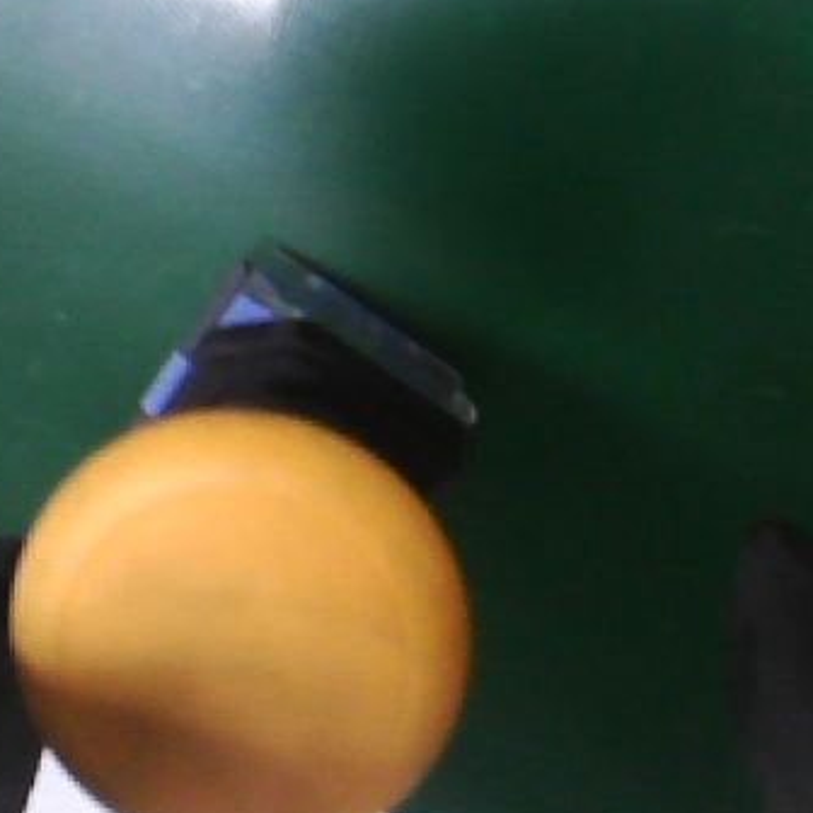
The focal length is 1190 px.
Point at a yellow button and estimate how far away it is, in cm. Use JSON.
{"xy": [240, 618], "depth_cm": 8.9}
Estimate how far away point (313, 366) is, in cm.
13.6
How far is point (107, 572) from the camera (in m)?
0.089
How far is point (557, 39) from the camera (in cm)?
16.0
